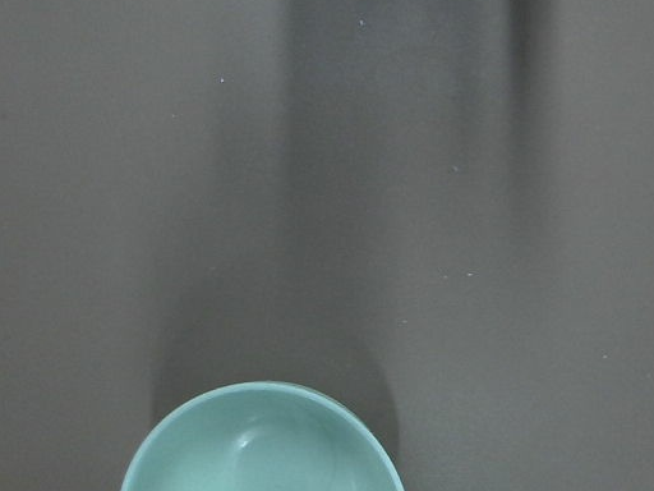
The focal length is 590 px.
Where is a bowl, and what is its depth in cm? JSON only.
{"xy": [257, 457], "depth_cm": 31.6}
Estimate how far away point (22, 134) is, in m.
0.331
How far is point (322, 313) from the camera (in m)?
0.320
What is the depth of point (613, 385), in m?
0.311
